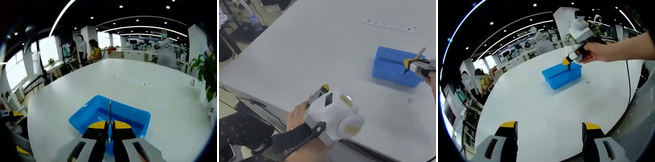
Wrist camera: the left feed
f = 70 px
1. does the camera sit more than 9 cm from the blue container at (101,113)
yes
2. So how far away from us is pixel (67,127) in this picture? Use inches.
That's 6.7 in.
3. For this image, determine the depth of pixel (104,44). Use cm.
498.9 cm.
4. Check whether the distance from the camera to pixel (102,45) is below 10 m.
yes
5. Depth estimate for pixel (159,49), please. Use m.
Approximately 1.023 m.
